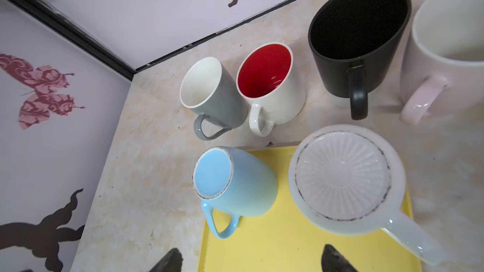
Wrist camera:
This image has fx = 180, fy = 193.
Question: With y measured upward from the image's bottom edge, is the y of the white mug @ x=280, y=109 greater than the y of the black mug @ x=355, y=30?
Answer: no

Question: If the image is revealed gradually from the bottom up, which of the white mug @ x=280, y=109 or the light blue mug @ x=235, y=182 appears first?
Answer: the light blue mug

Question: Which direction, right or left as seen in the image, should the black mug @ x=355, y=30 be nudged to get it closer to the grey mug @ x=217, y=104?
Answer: left

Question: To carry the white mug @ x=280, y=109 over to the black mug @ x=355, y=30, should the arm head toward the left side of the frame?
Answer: no

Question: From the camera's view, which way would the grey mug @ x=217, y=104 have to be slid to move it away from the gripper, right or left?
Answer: left

